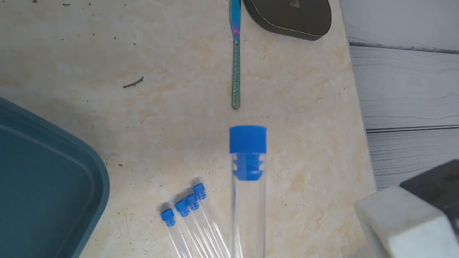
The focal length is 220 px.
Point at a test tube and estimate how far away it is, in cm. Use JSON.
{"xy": [247, 136], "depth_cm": 8.1}
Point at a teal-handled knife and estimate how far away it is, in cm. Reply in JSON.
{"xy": [236, 9], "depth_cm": 38.8}
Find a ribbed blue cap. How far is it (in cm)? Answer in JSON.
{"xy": [182, 207], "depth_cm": 31.0}
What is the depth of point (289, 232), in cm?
41.3
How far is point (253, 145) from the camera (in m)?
0.08
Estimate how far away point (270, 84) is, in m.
0.42
